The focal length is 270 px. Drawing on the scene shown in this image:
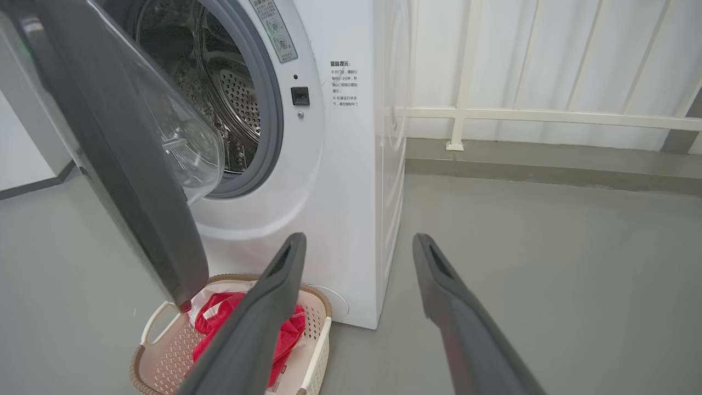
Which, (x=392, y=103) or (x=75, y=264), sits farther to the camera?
(x=75, y=264)

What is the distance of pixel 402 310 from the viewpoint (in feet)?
2.011

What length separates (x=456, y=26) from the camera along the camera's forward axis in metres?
1.006

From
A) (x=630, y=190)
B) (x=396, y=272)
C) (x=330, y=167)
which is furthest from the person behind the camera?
(x=630, y=190)

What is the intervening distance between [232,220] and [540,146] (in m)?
1.295

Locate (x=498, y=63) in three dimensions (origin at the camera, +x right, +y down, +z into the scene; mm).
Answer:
(597, -632, 1046)

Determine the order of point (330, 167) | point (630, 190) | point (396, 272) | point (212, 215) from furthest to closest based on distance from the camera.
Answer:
point (630, 190), point (396, 272), point (212, 215), point (330, 167)

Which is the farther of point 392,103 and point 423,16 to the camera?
point 423,16

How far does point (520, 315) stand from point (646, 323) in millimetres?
256

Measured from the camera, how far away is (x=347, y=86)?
0.981ft

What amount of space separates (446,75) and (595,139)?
704 mm

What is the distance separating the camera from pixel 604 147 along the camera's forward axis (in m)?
1.115

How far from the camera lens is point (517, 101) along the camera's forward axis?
105.7cm

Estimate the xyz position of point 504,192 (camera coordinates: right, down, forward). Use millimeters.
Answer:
(596, -111, 1023)

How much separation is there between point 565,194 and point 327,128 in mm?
1051

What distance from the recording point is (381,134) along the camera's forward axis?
0.350 meters

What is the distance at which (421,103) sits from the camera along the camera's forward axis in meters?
1.193

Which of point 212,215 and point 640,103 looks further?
point 640,103

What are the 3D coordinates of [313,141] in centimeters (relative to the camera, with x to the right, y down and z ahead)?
(-4.9, -10.9, 36.5)

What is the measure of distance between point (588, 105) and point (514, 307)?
99.2cm

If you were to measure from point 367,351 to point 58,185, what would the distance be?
1.959 meters

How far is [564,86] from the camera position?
101.8 centimetres

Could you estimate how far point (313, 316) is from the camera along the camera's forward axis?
1.678 ft
